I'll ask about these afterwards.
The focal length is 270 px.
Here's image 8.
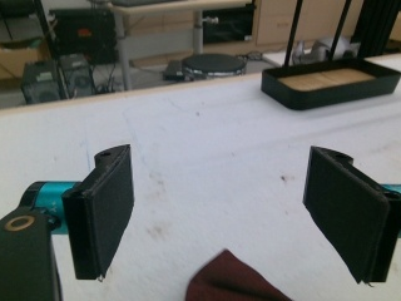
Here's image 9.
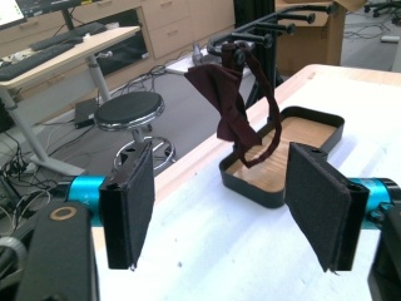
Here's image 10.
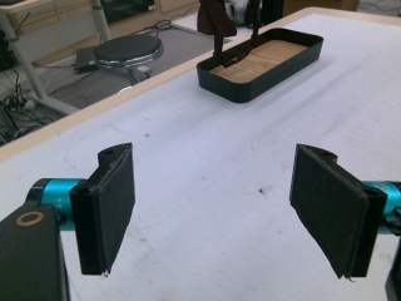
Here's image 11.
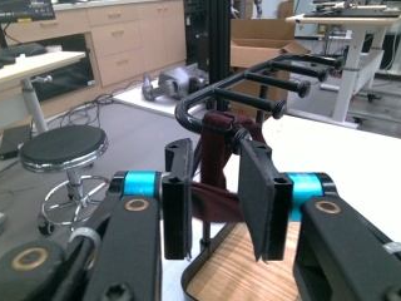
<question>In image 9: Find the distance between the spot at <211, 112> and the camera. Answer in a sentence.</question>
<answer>The spot at <211, 112> appears at a camera distance of 188.3 cm.</answer>
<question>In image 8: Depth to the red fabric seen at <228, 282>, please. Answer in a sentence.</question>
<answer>The distance between the lens and the red fabric seen at <228, 282> is 17.4 cm.</answer>
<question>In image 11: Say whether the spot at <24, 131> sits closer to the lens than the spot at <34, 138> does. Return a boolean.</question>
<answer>False</answer>
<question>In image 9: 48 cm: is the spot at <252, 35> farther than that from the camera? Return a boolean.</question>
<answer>False</answer>
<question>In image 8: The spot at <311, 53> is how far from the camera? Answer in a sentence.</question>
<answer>The depth of the spot at <311, 53> is 230.6 cm.</answer>
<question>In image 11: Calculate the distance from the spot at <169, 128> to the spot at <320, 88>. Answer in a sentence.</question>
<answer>Measured in 3D, the distance from the spot at <169, 128> to the spot at <320, 88> is 154.6 cm.</answer>
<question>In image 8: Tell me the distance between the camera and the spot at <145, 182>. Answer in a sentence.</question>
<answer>The camera is separated from the spot at <145, 182> by 25.3 cm.</answer>
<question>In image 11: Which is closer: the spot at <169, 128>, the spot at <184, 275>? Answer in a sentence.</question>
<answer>Between the spot at <169, 128> and the spot at <184, 275>, the one closer to the camera is the spot at <184, 275>.</answer>
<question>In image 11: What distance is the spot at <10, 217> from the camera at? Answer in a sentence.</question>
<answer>From the lens, the spot at <10, 217> is about 123.8 cm away.</answer>
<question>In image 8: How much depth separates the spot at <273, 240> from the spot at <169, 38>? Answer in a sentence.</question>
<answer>Relative to the camera, the spot at <169, 38> is deeper than the spot at <273, 240> by 167.4 cm.</answer>
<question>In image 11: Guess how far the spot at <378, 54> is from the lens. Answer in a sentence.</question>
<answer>The camera is separated from the spot at <378, 54> by 207.3 cm.</answer>
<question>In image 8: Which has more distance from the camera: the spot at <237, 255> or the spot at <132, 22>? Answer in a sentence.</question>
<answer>Comparing the spot at <132, 22> with the spot at <237, 255>, the object at greater depth is the spot at <132, 22>.</answer>
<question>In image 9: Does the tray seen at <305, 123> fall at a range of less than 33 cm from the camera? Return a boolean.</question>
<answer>False</answer>
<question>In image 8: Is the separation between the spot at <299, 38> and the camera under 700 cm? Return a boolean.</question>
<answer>True</answer>
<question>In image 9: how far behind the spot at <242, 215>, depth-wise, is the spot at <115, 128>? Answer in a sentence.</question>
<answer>From the camera, the spot at <115, 128> is more distant than the spot at <242, 215> by 76.1 cm.</answer>
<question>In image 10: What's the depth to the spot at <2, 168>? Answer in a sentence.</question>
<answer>The distance between the lens and the spot at <2, 168> is 30.9 cm.</answer>
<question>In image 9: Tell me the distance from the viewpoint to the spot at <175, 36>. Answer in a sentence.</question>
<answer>In camera coordinates, the spot at <175, 36> has a depth of 285.3 cm.</answer>
